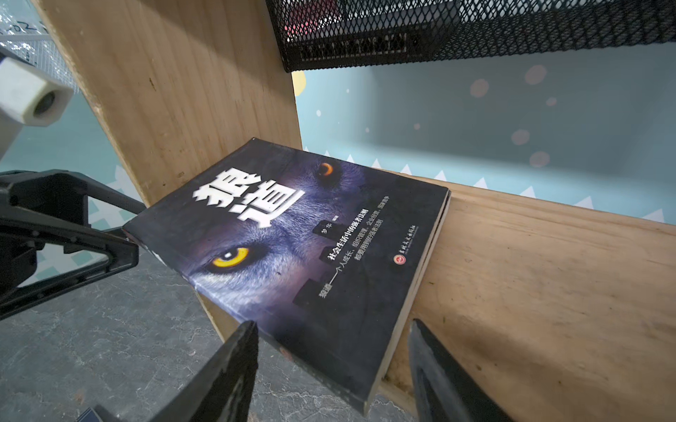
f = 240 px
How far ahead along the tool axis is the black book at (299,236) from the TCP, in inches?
approx. 2.7 inches
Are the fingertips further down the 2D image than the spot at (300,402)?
no
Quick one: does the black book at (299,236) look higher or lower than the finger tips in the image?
higher
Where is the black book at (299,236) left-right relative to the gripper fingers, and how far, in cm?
2.0 centimeters left
